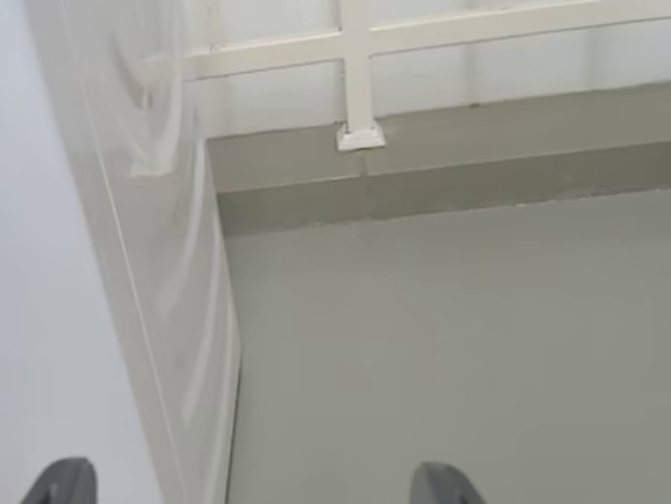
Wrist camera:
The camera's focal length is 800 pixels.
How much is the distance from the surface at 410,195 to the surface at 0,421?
roughly 72.8 cm
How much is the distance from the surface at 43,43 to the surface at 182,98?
roughly 28.4 cm
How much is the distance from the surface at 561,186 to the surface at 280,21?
roughly 41.9 cm
